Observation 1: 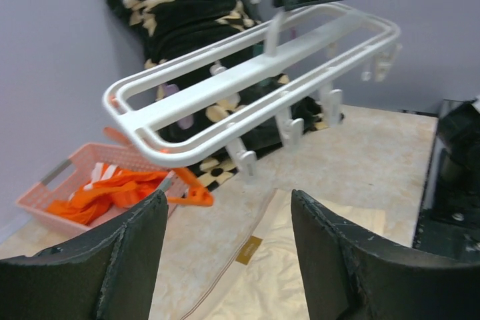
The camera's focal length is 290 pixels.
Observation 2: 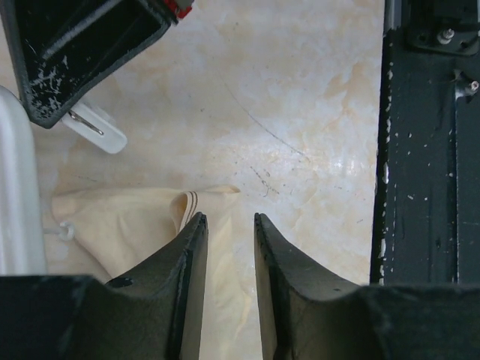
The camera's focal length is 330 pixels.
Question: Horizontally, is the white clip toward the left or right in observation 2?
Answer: Left

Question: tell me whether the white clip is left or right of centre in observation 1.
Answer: Right

